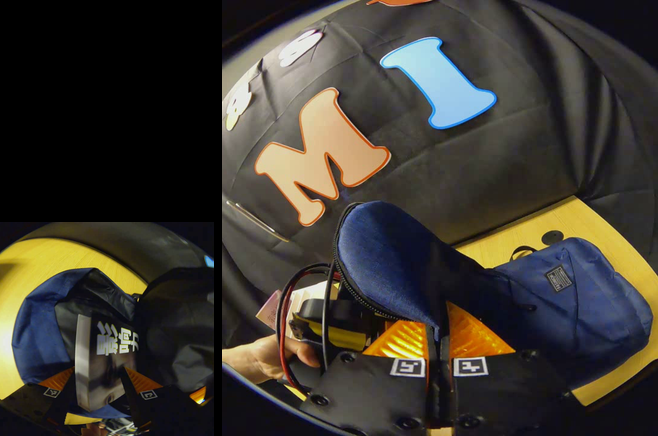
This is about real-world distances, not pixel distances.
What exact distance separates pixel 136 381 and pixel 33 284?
27.3 cm

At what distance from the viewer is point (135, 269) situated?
0.314 m

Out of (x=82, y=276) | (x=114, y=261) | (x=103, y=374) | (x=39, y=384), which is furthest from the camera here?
(x=114, y=261)

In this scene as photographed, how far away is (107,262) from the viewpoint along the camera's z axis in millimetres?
260

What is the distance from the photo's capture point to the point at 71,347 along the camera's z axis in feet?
0.498

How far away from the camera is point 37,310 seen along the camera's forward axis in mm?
117

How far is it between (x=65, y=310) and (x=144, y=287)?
0.376m

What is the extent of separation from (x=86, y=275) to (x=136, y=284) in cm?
28.5

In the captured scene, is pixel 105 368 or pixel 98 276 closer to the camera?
pixel 105 368

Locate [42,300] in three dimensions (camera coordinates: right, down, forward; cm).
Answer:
(-10.0, -5.1, 11.6)

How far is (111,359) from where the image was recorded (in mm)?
111

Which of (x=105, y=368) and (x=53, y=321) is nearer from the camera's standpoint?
(x=105, y=368)

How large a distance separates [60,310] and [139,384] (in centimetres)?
17.0

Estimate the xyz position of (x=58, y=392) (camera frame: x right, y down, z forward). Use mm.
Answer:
(-42, 63, 58)

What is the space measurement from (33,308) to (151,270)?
40.5 cm

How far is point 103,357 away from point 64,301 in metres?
0.124

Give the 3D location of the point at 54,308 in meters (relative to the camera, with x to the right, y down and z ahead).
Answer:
(-0.088, -0.041, 0.141)

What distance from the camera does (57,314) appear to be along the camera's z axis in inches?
5.68

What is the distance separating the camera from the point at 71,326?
156 millimetres

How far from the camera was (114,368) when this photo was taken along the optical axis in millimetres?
117

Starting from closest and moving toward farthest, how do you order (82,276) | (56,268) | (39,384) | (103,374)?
1. (39,384)
2. (103,374)
3. (82,276)
4. (56,268)

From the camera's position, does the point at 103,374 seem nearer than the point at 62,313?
Yes

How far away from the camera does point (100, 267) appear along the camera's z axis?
243mm
